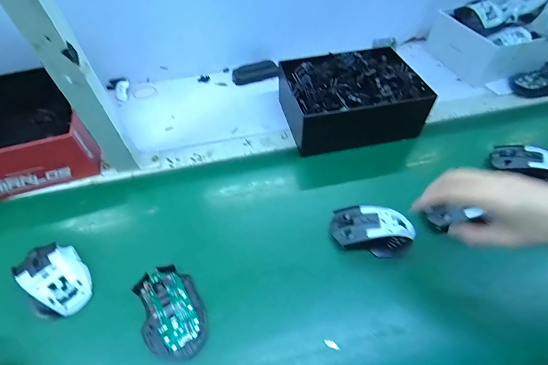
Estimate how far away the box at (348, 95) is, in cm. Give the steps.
Edges: (285, 118), (436, 93)
Physical size ≈ 28.1 cm
Size in pixels = √((436 − 285)² + (118 − 93)²) = 153 px
Focal length ≈ 290 px
Distance from the camera = focal length × physical size / size in pixels = 290 × 28.1 / 153 = 53.3 cm
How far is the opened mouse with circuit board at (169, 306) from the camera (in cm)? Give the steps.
Edges: (170, 264), (171, 359)
Physical size ≈ 11.7 cm
Size in pixels = √((171 − 170)² + (359 − 264)²) = 95 px
Distance from the camera = focal length × physical size / size in pixels = 290 × 11.7 / 95 = 35.7 cm
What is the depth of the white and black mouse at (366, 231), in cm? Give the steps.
Edges: (331, 219), (413, 240)
Physical size ≈ 11.9 cm
Size in pixels = √((413 − 331)² + (240 − 219)²) = 85 px
Distance from the camera = focal length × physical size / size in pixels = 290 × 11.9 / 85 = 40.6 cm
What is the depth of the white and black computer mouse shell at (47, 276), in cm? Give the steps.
Edges: (32, 249), (77, 312)
Physical size ≈ 10.0 cm
Size in pixels = √((77 − 32)² + (312 − 249)²) = 77 px
Distance from the camera = focal length × physical size / size in pixels = 290 × 10.0 / 77 = 37.7 cm
